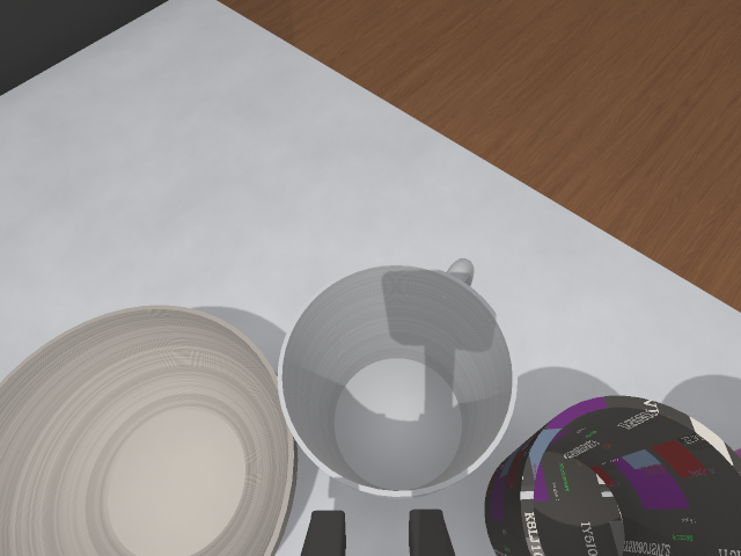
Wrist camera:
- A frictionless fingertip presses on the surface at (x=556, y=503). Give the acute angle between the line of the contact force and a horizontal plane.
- 90 degrees
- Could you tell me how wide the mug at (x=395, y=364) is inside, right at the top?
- 91 mm
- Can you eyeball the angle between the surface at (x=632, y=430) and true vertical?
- 2 degrees
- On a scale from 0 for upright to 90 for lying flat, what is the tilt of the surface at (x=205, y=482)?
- 90 degrees
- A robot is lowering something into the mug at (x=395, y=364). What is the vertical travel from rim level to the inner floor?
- 115 mm
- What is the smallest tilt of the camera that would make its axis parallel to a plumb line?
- 28 degrees
